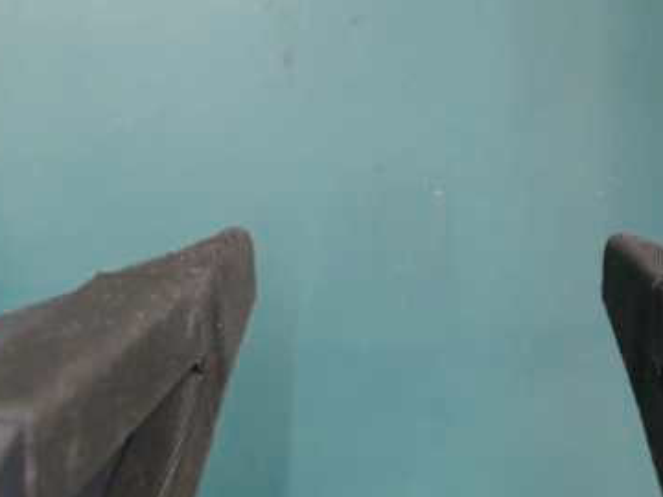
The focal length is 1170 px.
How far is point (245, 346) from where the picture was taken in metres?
0.23

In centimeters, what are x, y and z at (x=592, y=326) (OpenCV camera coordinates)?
(5.2, 1.6, 23.0)

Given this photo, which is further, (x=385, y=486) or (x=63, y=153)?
(x=63, y=153)

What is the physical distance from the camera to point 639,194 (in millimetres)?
240

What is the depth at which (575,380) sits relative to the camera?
0.23 m

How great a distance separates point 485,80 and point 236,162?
56 mm

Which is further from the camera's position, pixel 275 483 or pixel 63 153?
pixel 63 153

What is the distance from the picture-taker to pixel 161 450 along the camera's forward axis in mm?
134

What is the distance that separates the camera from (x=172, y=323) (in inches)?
5.28

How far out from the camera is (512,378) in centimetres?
22.7

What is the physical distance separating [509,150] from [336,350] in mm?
57

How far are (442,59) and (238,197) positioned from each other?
5.4 centimetres

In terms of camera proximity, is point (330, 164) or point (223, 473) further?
point (330, 164)

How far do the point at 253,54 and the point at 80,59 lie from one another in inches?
1.45

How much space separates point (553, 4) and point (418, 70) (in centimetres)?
3.5

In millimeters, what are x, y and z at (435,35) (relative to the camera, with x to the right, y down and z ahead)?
(23, -47, 254)

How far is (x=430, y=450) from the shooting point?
0.728 feet

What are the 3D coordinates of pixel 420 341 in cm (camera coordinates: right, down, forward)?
(1.7, 1.8, 23.0)

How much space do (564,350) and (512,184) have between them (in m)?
0.04

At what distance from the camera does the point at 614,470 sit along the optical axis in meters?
0.22

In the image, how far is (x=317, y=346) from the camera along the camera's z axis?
0.23 m
